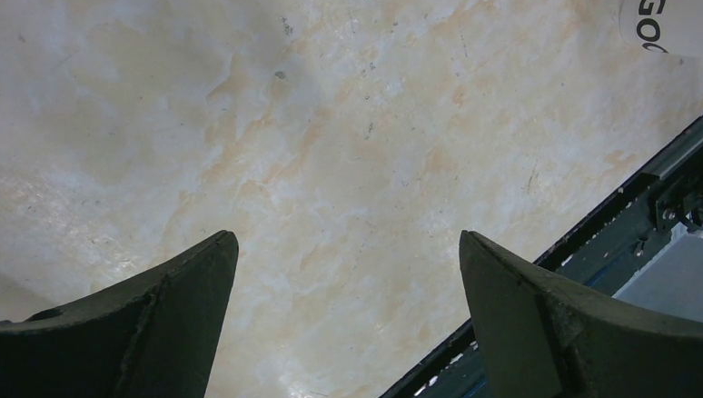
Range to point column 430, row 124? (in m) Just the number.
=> 0.277
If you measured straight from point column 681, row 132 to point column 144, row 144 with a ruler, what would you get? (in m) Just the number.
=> 0.519
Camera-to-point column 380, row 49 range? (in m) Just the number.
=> 0.239
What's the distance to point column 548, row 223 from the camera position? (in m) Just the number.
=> 0.381
